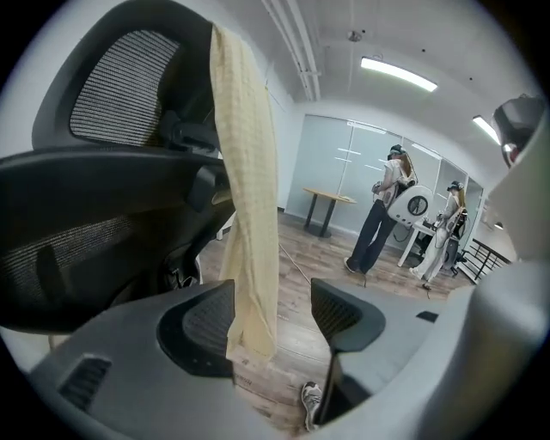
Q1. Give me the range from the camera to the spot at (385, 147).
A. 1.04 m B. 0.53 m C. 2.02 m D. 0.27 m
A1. C

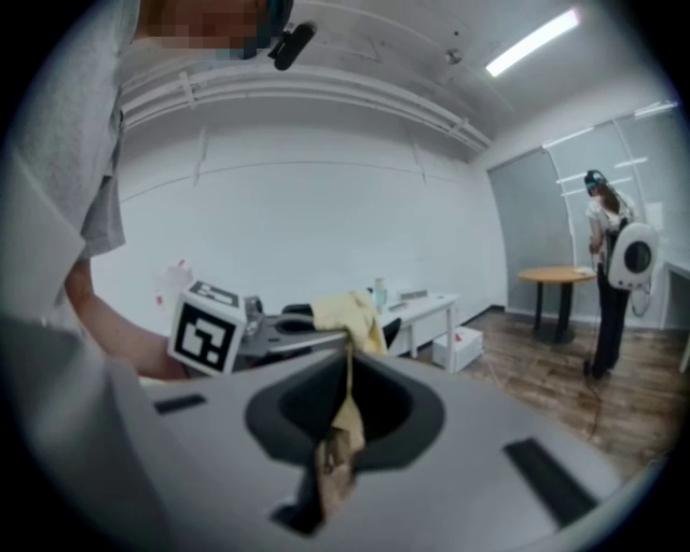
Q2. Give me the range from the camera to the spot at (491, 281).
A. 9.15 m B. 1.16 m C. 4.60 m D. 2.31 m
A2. D

